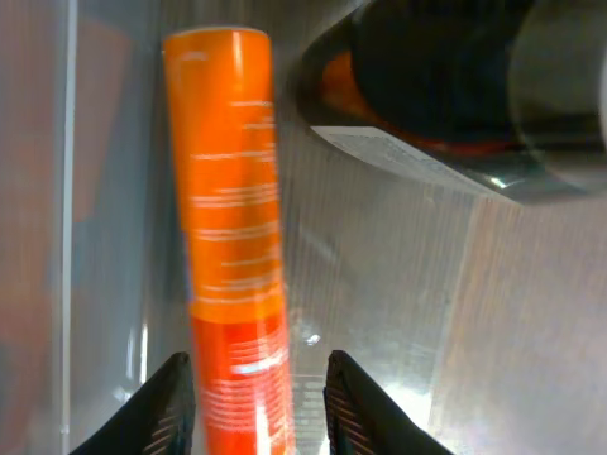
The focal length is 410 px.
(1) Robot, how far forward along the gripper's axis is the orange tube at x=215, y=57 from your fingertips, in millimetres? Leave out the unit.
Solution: 31
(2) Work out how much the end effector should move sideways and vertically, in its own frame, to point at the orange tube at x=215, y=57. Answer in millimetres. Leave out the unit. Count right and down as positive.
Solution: (-10, -66)
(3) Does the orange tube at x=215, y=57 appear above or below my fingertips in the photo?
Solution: above
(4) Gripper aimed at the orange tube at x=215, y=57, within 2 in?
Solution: no
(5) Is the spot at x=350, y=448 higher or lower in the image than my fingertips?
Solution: lower
